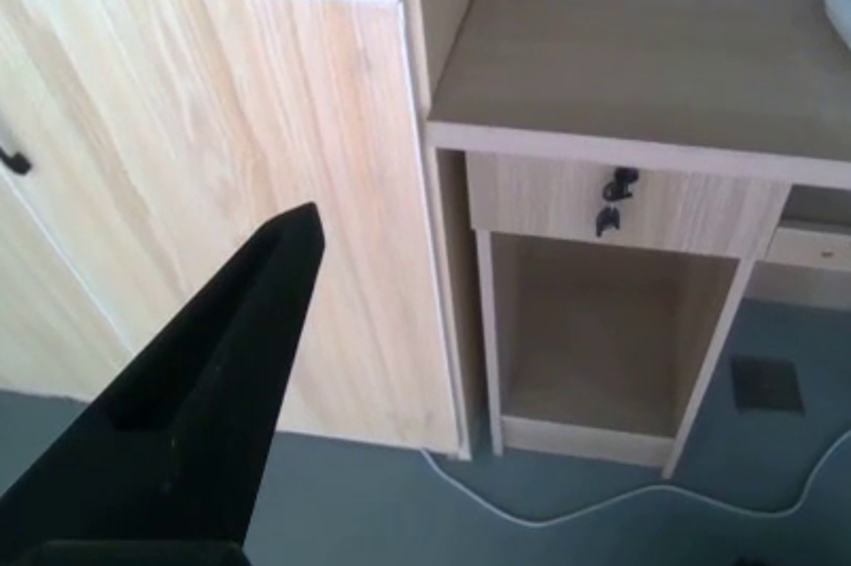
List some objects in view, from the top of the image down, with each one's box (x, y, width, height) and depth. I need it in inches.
1. small key: [603, 167, 36, 37]; 24.4 in
2. wooden cabinet: [477, 231, 274, 240]; 42.7 in

